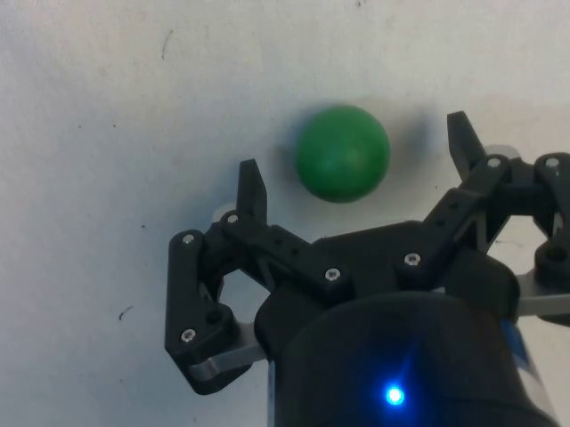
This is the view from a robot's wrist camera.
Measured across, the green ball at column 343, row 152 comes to 4cm.
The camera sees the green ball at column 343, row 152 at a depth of 22cm.
